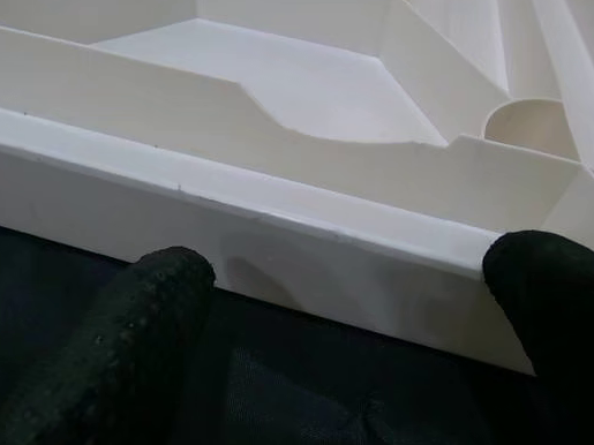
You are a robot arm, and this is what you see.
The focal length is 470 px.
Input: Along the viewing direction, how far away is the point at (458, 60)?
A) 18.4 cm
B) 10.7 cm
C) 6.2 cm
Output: A)
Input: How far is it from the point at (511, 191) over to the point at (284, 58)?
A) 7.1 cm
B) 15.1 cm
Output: B)
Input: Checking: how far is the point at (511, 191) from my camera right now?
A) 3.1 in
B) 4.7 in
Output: B)
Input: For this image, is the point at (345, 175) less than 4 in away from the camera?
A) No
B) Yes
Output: A)
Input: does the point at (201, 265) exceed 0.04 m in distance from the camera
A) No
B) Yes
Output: B)
